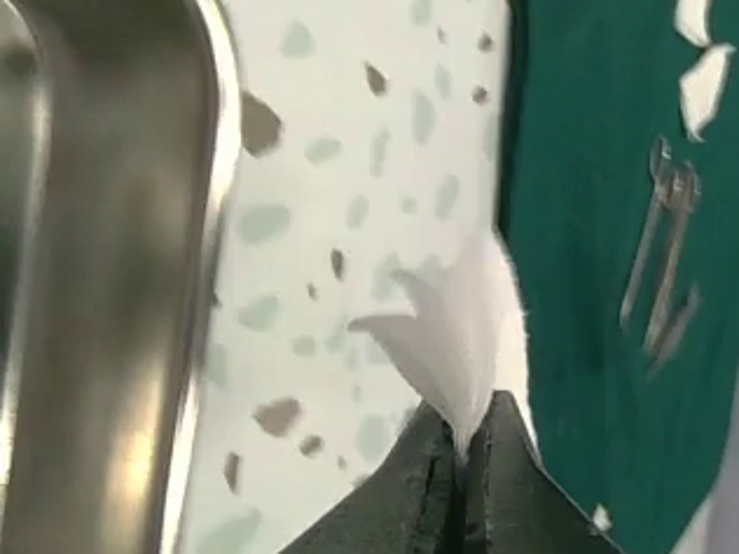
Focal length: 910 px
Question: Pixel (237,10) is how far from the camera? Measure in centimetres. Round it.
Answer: 24 centimetres

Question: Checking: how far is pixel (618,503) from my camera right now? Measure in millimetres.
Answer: 598 millimetres

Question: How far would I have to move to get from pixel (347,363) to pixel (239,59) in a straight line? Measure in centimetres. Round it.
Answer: 11 centimetres

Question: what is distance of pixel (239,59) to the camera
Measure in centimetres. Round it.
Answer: 24 centimetres

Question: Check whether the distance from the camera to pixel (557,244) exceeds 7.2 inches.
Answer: yes

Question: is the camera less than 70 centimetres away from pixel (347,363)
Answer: yes

